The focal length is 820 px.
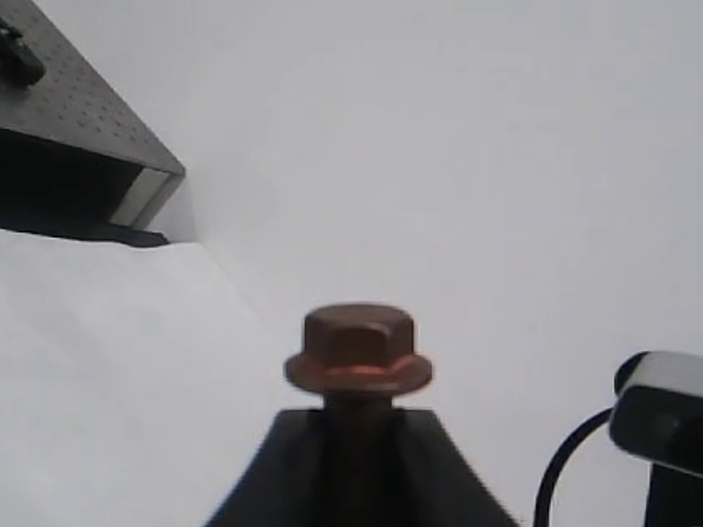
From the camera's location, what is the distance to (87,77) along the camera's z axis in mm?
904

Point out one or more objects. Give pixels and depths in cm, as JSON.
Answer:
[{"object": "bolt", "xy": [359, 383], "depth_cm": 10.4}]

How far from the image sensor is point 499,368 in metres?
0.71

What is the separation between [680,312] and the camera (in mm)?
650

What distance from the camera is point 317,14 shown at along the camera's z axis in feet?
2.66

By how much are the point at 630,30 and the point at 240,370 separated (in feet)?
1.41

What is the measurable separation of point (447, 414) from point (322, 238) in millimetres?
206

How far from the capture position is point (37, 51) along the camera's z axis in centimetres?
85.6

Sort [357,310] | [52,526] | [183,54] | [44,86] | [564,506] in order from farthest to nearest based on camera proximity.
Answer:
[183,54]
[44,86]
[564,506]
[52,526]
[357,310]

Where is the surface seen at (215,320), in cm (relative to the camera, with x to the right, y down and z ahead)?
(-12.5, 5.2, 75.8)

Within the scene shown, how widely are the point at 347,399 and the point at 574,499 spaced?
2.070 feet

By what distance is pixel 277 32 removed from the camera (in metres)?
0.83

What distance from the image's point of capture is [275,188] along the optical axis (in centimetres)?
83.1

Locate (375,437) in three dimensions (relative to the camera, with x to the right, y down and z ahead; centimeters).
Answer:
(0.3, 2.2, 10.5)

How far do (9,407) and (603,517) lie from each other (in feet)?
1.51

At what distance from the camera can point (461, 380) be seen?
28.77 inches

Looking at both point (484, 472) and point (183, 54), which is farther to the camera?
point (183, 54)

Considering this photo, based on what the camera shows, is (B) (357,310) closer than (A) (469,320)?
Yes
